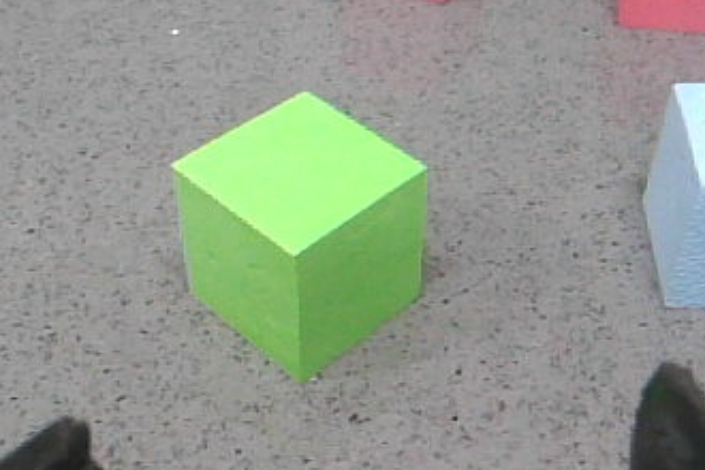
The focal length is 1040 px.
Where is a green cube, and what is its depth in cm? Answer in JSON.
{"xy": [300, 206], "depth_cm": 32.6}
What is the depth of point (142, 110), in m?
0.46
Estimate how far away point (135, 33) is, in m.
0.50
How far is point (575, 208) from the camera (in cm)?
42.2
